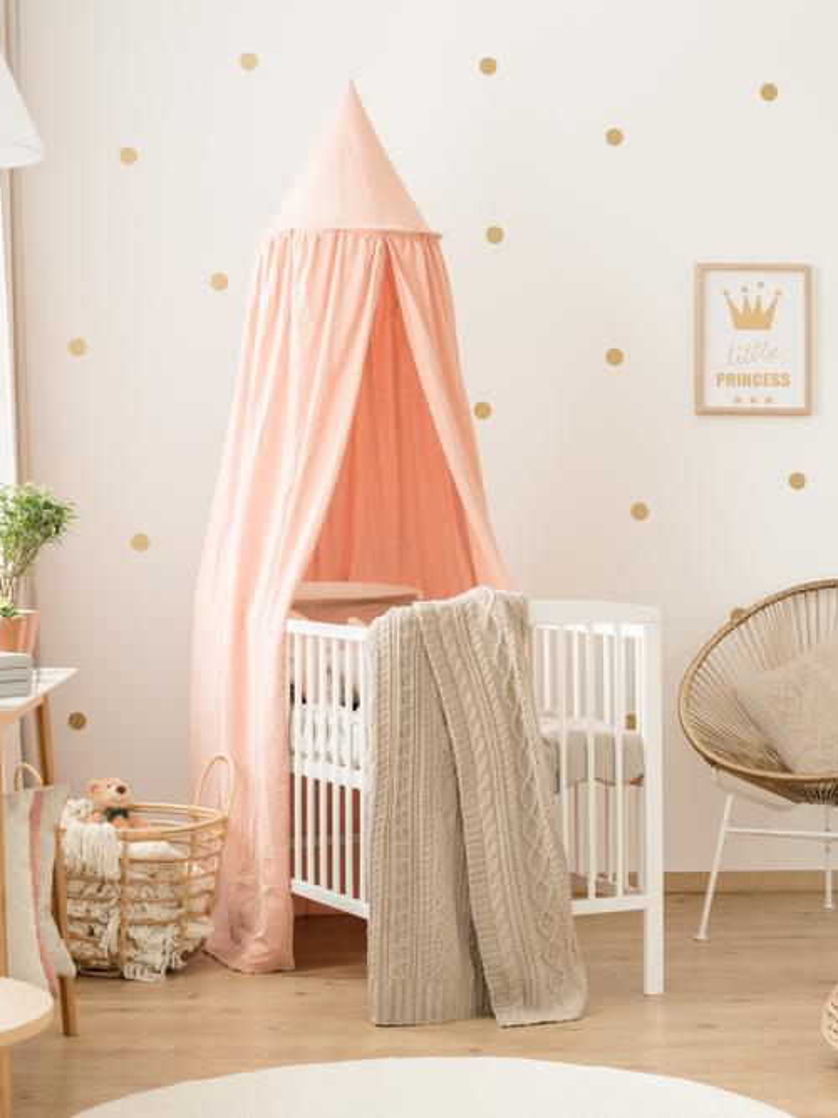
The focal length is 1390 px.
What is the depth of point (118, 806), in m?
3.109
